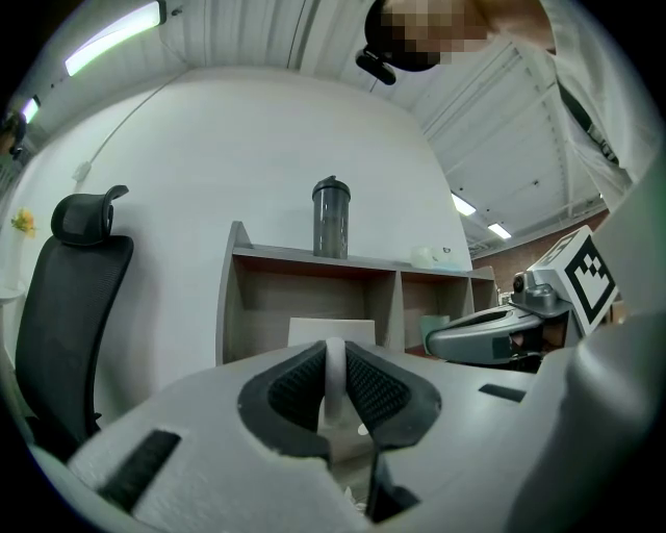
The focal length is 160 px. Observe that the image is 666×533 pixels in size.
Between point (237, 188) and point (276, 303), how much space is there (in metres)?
0.326

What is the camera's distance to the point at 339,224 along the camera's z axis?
0.315 m

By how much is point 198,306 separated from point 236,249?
20.0 cm

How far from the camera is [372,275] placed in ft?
1.136

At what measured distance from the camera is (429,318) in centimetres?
36.8

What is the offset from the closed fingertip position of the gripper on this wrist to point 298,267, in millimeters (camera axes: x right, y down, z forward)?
(-74, -51, 174)

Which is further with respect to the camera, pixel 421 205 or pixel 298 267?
pixel 421 205

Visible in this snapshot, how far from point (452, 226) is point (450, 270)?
44.5 centimetres

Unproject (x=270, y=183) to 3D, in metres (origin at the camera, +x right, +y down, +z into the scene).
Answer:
(-0.183, -0.235, 0.401)

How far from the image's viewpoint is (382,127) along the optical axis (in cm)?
70.6

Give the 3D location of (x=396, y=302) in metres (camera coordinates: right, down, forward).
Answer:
(0.123, 0.072, 0.292)

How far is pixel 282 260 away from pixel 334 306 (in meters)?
0.193

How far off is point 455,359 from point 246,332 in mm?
361

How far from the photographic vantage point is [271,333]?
1.045 feet

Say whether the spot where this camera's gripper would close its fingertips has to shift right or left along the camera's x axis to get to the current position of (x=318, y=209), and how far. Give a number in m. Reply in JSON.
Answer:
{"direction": "left", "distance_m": 0.040}

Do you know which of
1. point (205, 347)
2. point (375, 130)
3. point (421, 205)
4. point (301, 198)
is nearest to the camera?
point (205, 347)

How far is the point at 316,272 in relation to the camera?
1.071ft

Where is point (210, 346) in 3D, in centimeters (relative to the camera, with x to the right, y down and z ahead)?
(-26.9, 17.5, 26.9)

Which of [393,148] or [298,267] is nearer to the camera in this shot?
[298,267]

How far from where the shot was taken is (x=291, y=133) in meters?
0.477

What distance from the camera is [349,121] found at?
0.617 meters

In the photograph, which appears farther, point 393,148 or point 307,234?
point 393,148

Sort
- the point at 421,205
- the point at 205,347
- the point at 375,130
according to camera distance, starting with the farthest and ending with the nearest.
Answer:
the point at 375,130, the point at 421,205, the point at 205,347

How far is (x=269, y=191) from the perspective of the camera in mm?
396

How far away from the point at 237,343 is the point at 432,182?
1.025 metres

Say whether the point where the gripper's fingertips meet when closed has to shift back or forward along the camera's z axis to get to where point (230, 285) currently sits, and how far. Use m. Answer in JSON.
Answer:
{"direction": "forward", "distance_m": 0.108}

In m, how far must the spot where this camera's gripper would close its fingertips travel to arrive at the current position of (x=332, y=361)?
0.020
